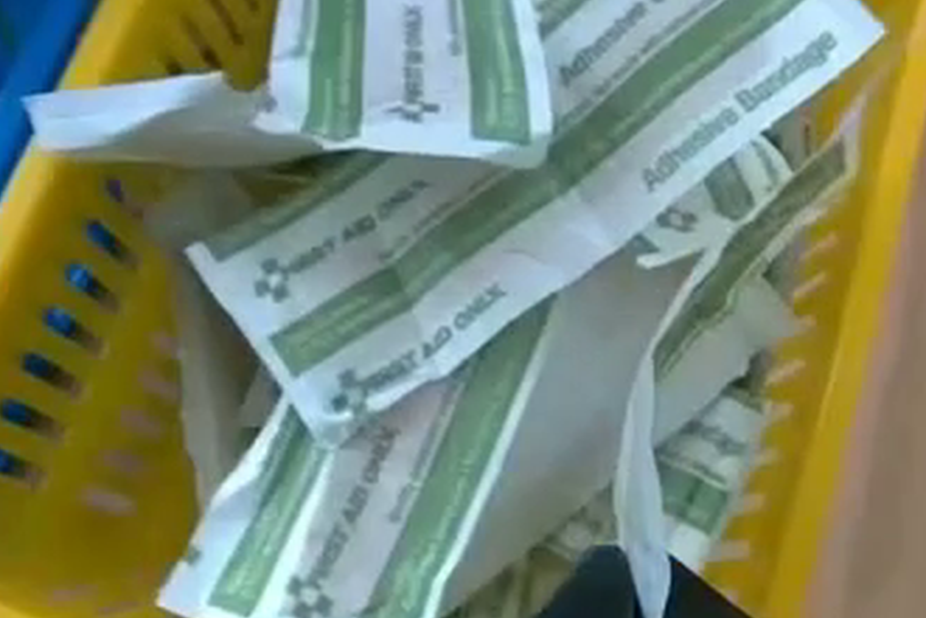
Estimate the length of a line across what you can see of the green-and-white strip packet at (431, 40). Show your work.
Actual span ≈ 3.5 cm
Edges: (276, 26), (542, 51)
Apparent span = √((542 - 276)² + (51 - 26)²) = 267 px
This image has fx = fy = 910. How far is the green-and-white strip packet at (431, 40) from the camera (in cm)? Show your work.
Distance = focal length · actual span / apparent span = 910 · 3.5 / 267 = 11.9 cm
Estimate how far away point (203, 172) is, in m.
0.139
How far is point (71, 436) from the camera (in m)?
0.137
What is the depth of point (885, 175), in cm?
12.8
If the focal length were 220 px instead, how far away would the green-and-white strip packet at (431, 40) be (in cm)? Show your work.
Distance = focal length · actual span / apparent span = 220 · 3.5 / 267 = 2.9 cm
